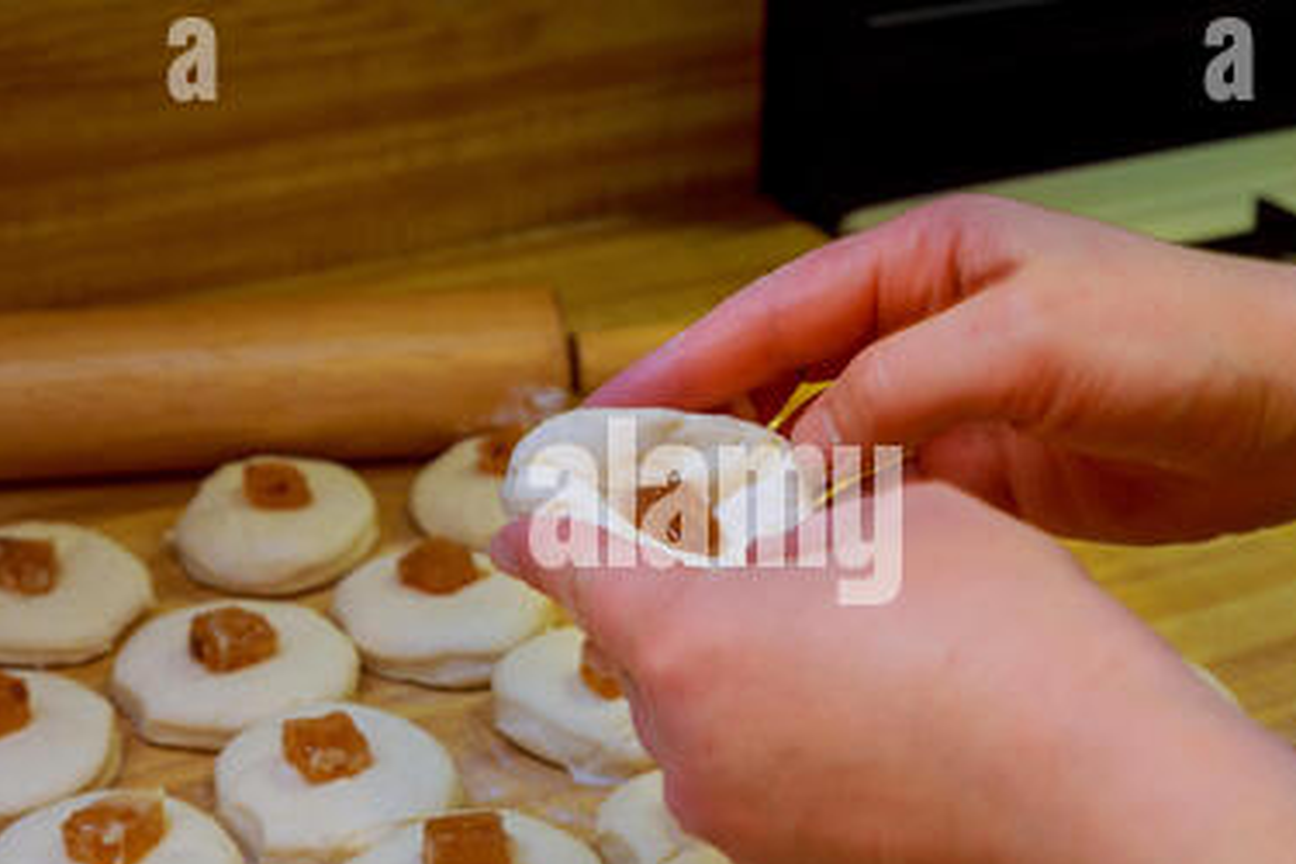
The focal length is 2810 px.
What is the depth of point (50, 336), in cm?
77.1
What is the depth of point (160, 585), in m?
0.747
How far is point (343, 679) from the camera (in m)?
0.705
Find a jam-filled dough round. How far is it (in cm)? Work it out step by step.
Location: (665, 457)
Endpoints: (513, 464), (820, 495)
Size in pixels = sqrt((820 - 513)**2 + (495 - 464)**2) = 309 px
Real size ~ 6.2 cm
Distance from the camera = focal length * real size / size in pixels = 2810 * 6.2 / 309 = 56.4 cm
